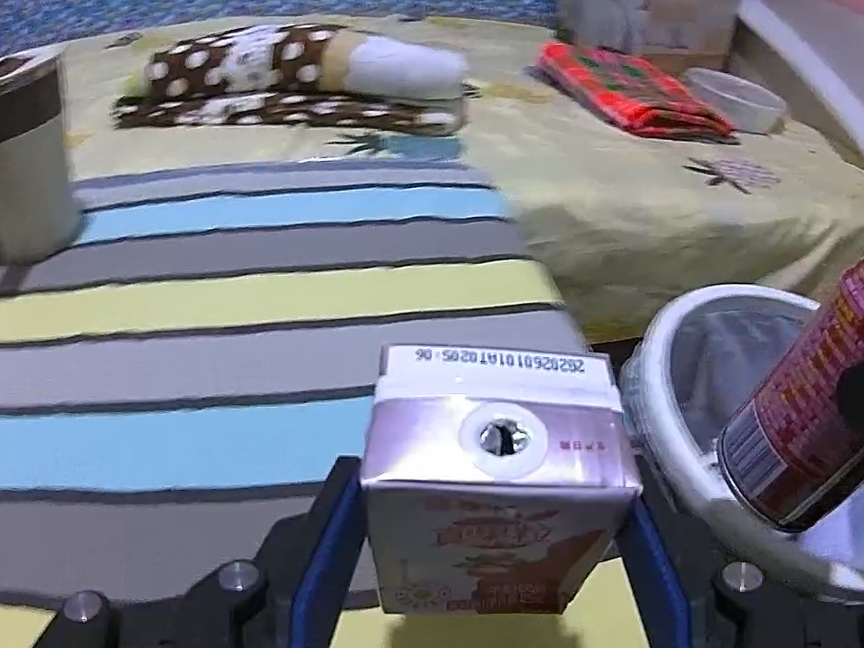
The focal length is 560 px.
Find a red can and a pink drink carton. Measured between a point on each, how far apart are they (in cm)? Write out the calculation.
Red can: at (830, 399), depth ~ 13.3 cm
Pink drink carton: at (495, 499), depth ~ 9.6 cm
Gap in the image plane ~ 9.4 cm
Depth gap = 13.3 - 9.6 = 3.7 cm
Straight-line distance = sqrt(gap in the image plane**2 + depth gap**2) = sqrt(9.4**2 + 3.7**2) = 10.1 cm
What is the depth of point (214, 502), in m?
0.199
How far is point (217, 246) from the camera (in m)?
0.331
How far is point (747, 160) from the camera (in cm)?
84.6
